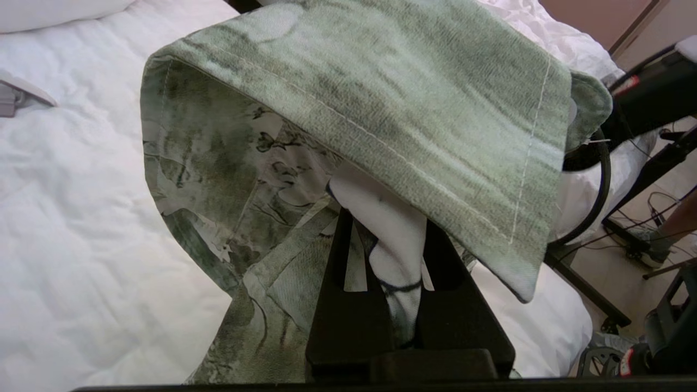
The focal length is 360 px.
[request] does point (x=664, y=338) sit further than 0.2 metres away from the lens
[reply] Yes
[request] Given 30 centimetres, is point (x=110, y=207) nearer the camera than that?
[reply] No
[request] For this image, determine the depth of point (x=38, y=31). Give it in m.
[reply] 0.658 metres
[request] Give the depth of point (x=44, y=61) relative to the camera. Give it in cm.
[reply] 63.2 centimetres
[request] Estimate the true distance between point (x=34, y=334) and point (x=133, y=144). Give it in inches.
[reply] 12.5 inches
